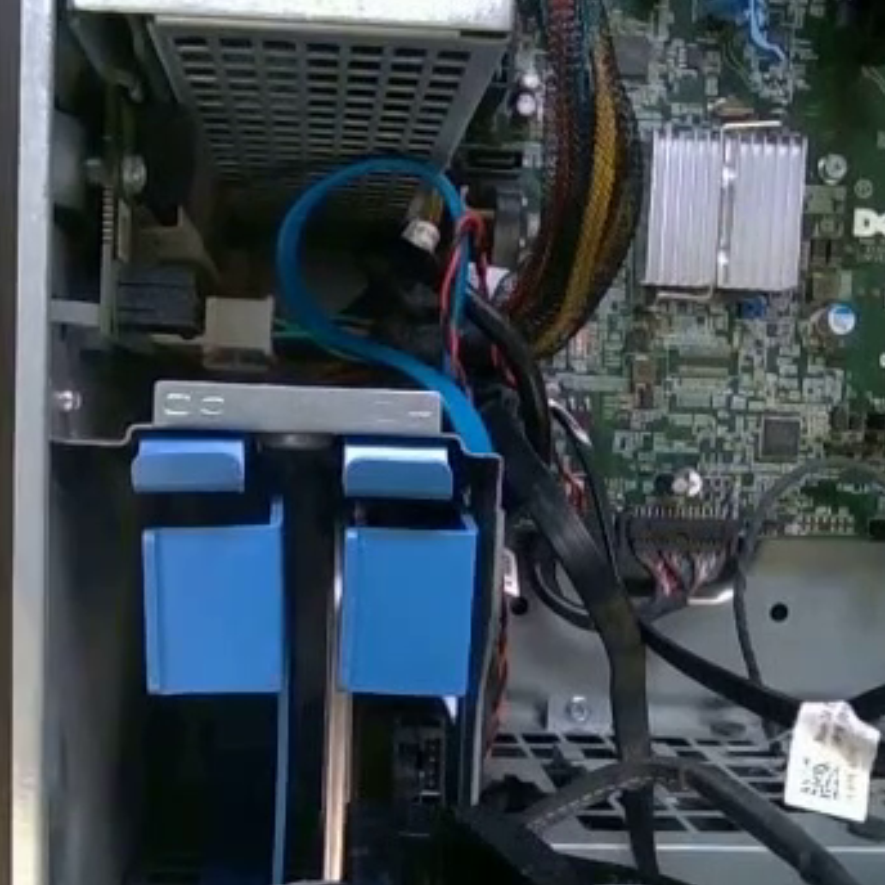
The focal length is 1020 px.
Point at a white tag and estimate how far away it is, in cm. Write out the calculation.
Position in the image: (837, 744)
Edges: (791, 753), (870, 765)
Size in pixels = sqrt((870 - 791)^2 + (765 - 753)^2) = 80 px
True size: about 1.1 cm
Distance from the camera = focal length * true size / size in pixels = 1020 * 1.1 / 80 = 14.0 cm
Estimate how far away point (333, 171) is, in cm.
21.0
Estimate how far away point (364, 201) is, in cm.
23.4
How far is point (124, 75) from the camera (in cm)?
16.4
